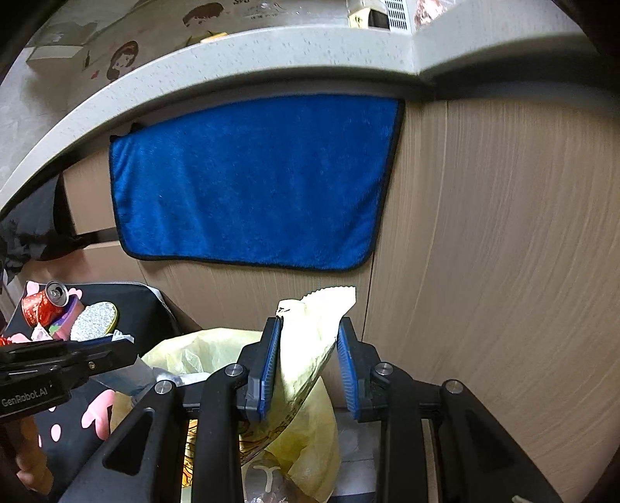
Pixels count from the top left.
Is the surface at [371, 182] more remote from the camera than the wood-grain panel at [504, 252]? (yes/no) yes
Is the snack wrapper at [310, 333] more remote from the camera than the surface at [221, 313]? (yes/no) no
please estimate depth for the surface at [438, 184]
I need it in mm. approx. 206 millimetres
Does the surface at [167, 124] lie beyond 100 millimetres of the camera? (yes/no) yes
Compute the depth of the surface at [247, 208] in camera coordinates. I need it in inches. approx. 10.6 inches
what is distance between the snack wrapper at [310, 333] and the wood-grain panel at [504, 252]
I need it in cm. approx. 13.9 centimetres
